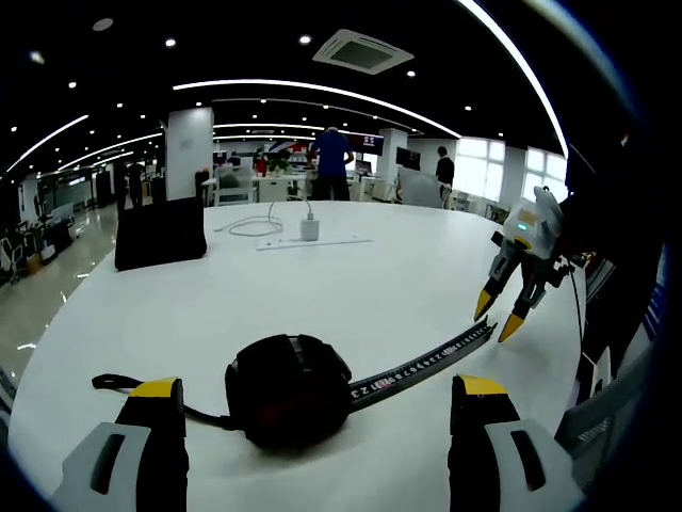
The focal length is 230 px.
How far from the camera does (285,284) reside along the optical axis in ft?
1.182

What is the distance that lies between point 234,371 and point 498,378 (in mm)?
275

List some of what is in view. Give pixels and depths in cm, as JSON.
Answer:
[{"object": "case", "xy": [289, 386], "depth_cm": 11.0}, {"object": "blade", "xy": [421, 368], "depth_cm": 20.2}]

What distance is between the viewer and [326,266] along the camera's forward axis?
428 millimetres

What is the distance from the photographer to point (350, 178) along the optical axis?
3659 millimetres

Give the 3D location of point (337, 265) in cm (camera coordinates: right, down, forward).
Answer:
(2.1, -1.1, 43.9)

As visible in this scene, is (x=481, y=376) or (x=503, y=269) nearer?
(x=481, y=376)

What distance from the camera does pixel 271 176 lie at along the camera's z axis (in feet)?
11.202

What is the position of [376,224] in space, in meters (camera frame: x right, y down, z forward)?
(0.174, -0.161, 0.762)

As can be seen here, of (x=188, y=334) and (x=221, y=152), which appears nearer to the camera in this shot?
(x=188, y=334)

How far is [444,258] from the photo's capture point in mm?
521

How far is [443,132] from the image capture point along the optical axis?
5.015 m

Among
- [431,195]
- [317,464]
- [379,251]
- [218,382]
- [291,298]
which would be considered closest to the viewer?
[317,464]

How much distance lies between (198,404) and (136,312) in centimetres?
20.2

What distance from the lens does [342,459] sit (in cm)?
12.8

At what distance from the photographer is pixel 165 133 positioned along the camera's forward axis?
3.821m

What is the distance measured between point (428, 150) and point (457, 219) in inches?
247.93

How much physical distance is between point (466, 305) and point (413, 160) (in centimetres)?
447.5
